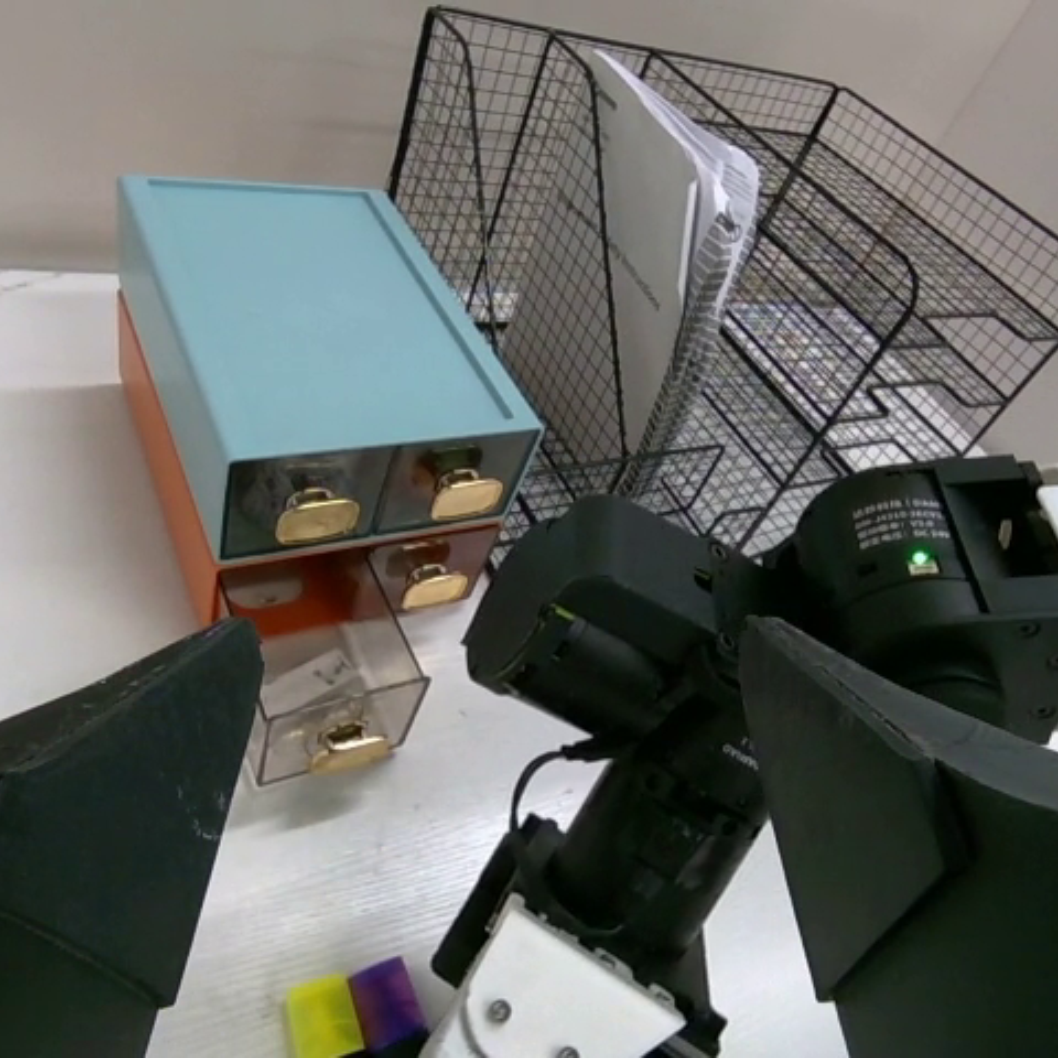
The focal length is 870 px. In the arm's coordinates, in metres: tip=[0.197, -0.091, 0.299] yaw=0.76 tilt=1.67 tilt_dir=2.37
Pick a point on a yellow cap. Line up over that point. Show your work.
Yellow cap: at (322, 1015)
Spot straight below the gripper: below the picture
Gap right in the picture ~ 0.007 m
Gap up in the picture ~ 0.017 m
Picture right, in the arm's axes = (cos(yaw), sin(yaw)) = (cos(0.76), sin(0.76)) = (0.725, 0.689)
Picture up, in the arm's axes = (-sin(yaw), cos(yaw)) = (-0.689, 0.725)
Move = gap right * picture right + gap up * picture up = 0.007 * (0.725, 0.689) + 0.017 * (-0.689, 0.725) = (-0.007, 0.017) m
Goal = tip + move = (0.197, -0.091) + (-0.007, 0.017) = (0.190, -0.074) m
Distance to move = sqrt((-0.007)**2 + 0.017**2) = 0.018 m
Lined up before moving (within 0.02 m)? 0.018 < 0.02, so yes
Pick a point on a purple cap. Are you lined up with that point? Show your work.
Purple cap: at (384, 1001)
Spot straight below the gripper: below the picture
Gap right in the picture ~ 0.032 m
Gap up in the picture ~ 0.025 m
Picture right, in the arm's axes = (cos(yaw), sin(yaw)) = (cos(0.76), sin(0.76)) = (0.725, 0.689)
Picture up, in the arm's axes = (-sin(yaw), cos(yaw)) = (-0.689, 0.725)
Move = gap right * picture right + gap up * picture up = 0.032 * (0.725, 0.689) + 0.025 * (-0.689, 0.725) = (0.006, 0.040) m
Goal = tip + move = (0.197, -0.091) + (0.006, 0.040) = (0.203, -0.051) m
Distance to move = sqrt(0.006**2 + 0.040**2) = 0.040 m
Lined up (within 0.02 m)? 0.040 >= 0.02, so no
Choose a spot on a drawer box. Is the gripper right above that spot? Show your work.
Drawer box: at (336, 397)
Spot straight below the gripper: below the picture
Gap right in the picture ~ -0.044 m
Gap up in the picture ~ 0.244 m
Picture right, in the arm's axes = (cos(yaw), sin(yaw)) = (cos(0.76), sin(0.76)) = (0.725, 0.689)
Picture up, in the arm's axes = (-sin(yaw), cos(yaw)) = (-0.689, 0.725)
Move = gap right * picture right + gap up * picture up = -0.044 * (0.725, 0.689) + 0.244 * (-0.689, 0.725) = (-0.200, 0.147) m
Goal = tip + move = (0.197, -0.091) + (-0.200, 0.147) = (-0.003, 0.056) m
Distance to move = sqrt((-0.200)**2 + 0.147**2) = 0.248 m
Lined up (within 0.02 m)? 0.248 >= 0.02, so no
